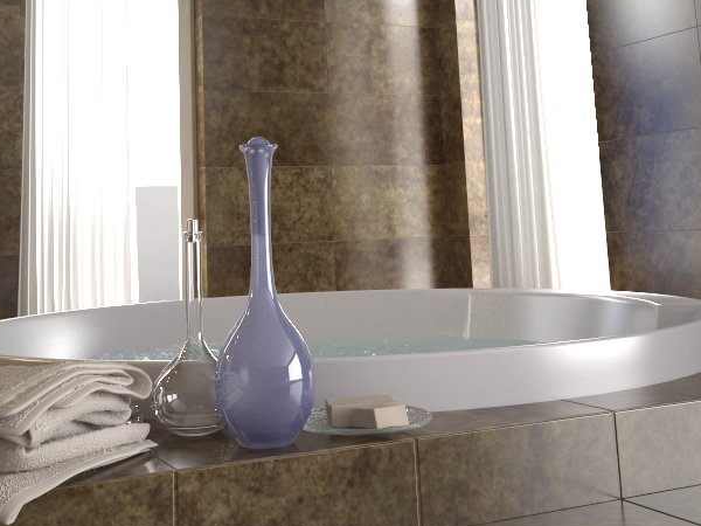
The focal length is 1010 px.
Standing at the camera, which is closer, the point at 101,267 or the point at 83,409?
the point at 83,409

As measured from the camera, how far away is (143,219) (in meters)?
7.11

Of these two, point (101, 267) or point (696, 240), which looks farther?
point (101, 267)

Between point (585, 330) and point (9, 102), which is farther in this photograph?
point (9, 102)

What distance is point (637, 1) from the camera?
3.80 metres

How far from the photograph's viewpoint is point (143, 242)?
7.11m

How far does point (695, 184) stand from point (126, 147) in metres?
2.35

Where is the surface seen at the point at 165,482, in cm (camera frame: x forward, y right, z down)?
(129, -22, 26)

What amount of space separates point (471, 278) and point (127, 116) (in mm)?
1823

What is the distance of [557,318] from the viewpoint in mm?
2909

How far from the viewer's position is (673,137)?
3.71m

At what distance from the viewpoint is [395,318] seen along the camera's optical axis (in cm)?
326

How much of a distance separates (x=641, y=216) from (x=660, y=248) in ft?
0.48

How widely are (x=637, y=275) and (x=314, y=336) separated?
4.61 feet

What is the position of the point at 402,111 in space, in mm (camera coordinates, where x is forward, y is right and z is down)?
(5066, 264, -758)

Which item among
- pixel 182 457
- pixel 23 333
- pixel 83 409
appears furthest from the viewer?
pixel 23 333

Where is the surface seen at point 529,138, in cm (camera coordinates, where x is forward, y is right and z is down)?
(444, 79, -54)

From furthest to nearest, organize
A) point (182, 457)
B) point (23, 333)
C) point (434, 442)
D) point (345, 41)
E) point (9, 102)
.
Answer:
point (345, 41) > point (9, 102) > point (23, 333) > point (434, 442) > point (182, 457)

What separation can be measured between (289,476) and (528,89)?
3321 mm

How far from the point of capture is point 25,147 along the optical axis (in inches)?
166

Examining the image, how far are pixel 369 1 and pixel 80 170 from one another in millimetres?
1688

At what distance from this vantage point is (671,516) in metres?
1.50

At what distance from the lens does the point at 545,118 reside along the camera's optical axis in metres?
4.34
